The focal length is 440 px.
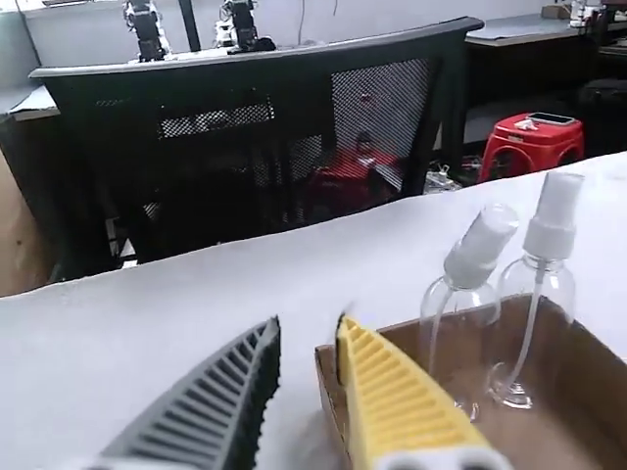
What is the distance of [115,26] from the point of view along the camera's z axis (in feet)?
7.052

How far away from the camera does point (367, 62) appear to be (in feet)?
1.788

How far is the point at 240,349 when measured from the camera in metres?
0.108

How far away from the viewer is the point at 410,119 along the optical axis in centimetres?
64.6

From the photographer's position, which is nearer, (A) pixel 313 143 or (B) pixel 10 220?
(A) pixel 313 143

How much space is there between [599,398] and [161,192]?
562 mm

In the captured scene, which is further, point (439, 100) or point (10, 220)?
point (10, 220)

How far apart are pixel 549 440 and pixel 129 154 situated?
55.7 cm

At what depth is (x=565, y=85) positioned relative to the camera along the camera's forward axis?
2229mm

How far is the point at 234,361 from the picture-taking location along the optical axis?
0.103m

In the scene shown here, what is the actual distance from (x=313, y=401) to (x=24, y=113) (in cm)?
172.7

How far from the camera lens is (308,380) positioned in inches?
12.06

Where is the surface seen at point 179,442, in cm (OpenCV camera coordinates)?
(-2.4, 3.8, 8.1)

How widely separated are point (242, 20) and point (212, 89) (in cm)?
85.0

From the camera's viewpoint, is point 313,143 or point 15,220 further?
point 15,220

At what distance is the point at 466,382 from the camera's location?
0.938 feet

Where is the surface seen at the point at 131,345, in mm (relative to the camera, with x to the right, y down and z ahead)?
(-149, 92, 363)
